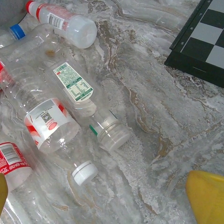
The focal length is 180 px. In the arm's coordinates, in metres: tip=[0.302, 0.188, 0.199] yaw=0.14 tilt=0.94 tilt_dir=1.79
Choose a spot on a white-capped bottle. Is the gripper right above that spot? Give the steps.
White-capped bottle: at (45, 123)
Spot straight below the gripper: (110, 198)
Error right in the picture ≈ -0.079 m
Error up in the picture ≈ 0.090 m
Picture right, in the arm's axes = (cos(yaw), sin(yaw)) = (cos(0.14), sin(0.14)) = (0.990, 0.140)
Picture up, in the arm's axes = (-sin(yaw), cos(yaw)) = (-0.140, 0.990)
Move = error right × picture right + error up × picture up = -0.079 × (0.990, 0.140) + 0.090 × (-0.140, 0.990) = (-0.091, 0.078) m
Target = tip + move = (0.302, 0.188) + (-0.091, 0.078) = (0.211, 0.266) m
Distance to move = √((-0.091)² + 0.078²) = 0.120 m
Lined up (within 0.02 m)? 0.120 ≥ 0.02, so no
